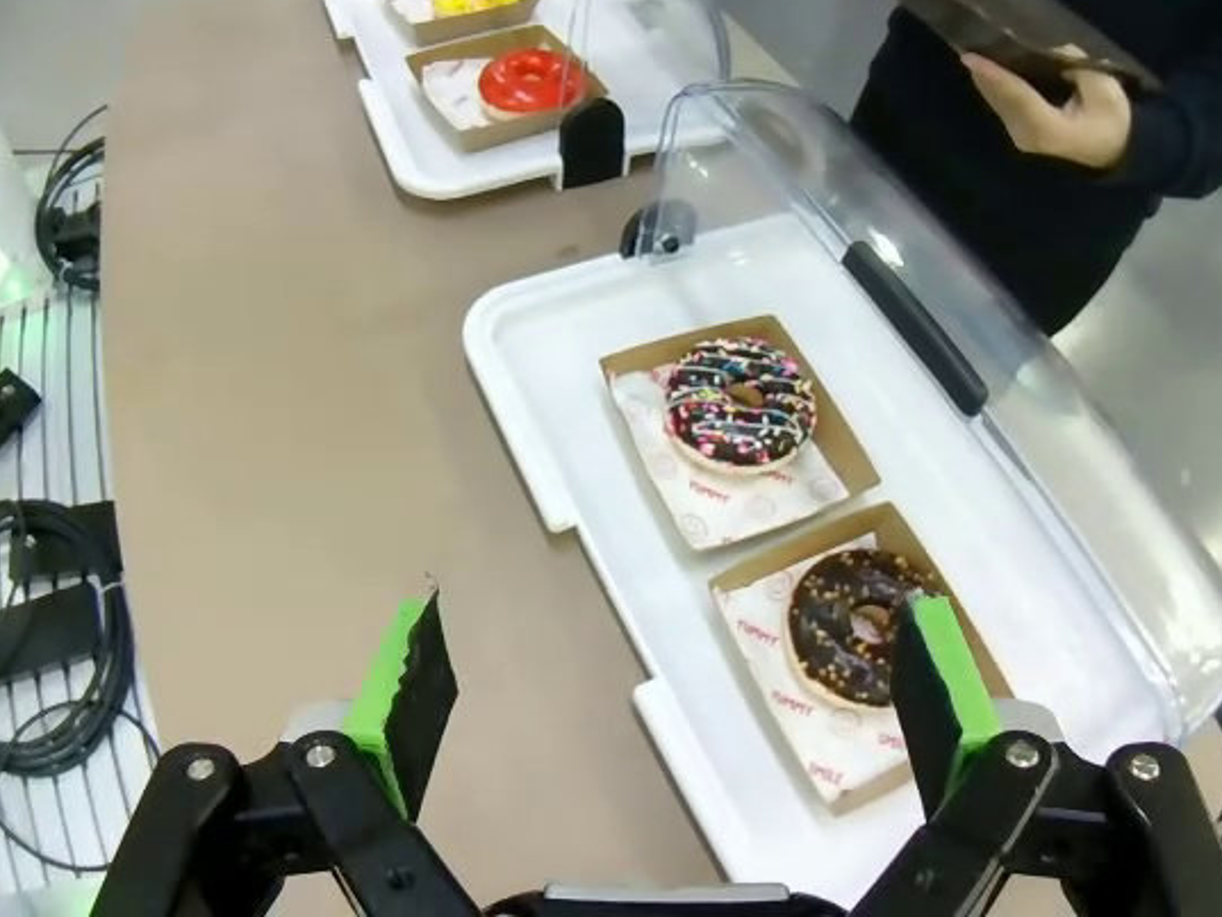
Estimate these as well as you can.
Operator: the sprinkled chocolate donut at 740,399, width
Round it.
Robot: about 4in
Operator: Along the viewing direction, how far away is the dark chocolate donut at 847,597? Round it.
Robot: about 17in
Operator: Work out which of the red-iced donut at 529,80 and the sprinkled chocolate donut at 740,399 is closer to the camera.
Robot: the sprinkled chocolate donut
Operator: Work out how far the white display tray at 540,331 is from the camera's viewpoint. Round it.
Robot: about 21in
